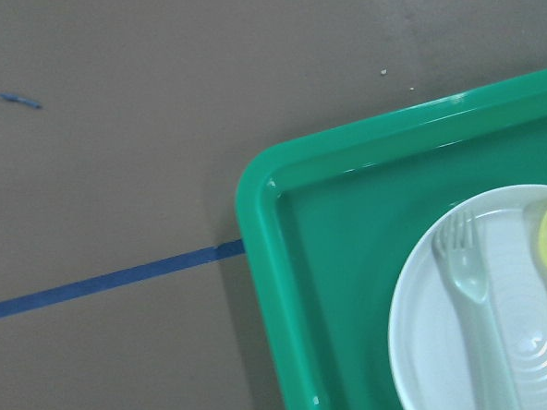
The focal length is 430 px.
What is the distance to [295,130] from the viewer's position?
29.7 centimetres

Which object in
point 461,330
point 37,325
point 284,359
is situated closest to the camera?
point 284,359

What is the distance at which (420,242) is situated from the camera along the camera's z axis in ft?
0.859

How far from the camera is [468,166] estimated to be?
0.290 m

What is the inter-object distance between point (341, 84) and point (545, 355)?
218mm

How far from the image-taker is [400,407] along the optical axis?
267 mm

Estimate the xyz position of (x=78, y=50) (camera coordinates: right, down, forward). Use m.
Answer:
(-0.141, -0.112, 0.310)

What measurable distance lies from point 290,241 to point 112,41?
0.634 ft

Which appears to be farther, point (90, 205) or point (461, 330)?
point (90, 205)

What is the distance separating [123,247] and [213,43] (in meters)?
0.157

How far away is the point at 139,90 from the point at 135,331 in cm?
17.0

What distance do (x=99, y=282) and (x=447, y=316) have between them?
23.1cm

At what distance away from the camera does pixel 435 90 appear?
300 mm

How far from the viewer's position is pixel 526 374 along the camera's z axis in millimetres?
266

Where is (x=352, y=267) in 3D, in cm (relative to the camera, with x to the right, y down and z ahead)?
(5.1, 4.0, 27.8)

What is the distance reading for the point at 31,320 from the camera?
0.955 ft

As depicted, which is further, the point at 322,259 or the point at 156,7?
the point at 156,7

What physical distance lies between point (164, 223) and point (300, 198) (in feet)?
0.323

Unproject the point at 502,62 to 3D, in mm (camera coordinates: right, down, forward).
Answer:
(161, -101, 305)

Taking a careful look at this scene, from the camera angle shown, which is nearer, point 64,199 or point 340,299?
point 340,299

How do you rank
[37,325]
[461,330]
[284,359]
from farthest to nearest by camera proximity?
[37,325] → [461,330] → [284,359]

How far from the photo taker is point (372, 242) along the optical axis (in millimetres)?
280

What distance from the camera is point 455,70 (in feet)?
0.993
